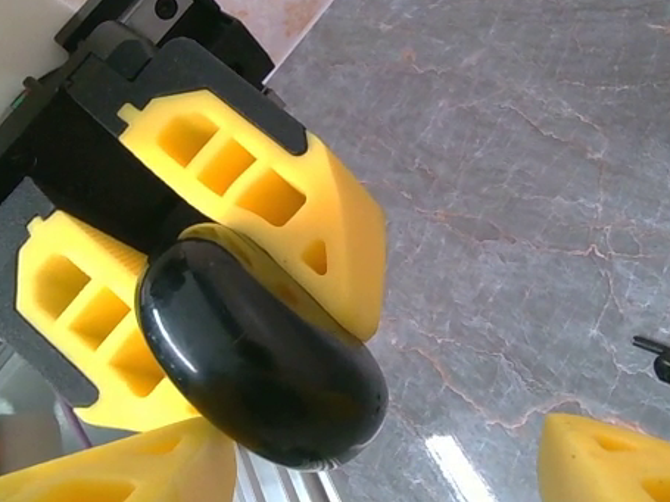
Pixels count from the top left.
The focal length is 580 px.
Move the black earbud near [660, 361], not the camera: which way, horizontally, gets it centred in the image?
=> left
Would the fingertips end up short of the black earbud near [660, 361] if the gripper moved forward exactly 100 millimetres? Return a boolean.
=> true
